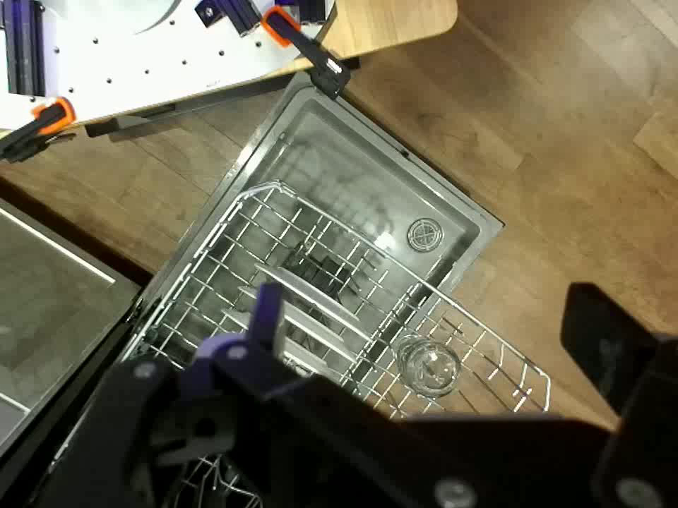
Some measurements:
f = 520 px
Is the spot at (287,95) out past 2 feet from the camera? Yes.
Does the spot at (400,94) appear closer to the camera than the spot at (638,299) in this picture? Yes.
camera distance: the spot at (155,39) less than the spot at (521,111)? Yes.
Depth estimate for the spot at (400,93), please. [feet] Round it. 4
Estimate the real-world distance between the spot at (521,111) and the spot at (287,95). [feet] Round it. 2
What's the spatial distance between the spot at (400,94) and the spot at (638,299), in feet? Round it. 3
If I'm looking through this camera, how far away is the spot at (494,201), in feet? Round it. 5
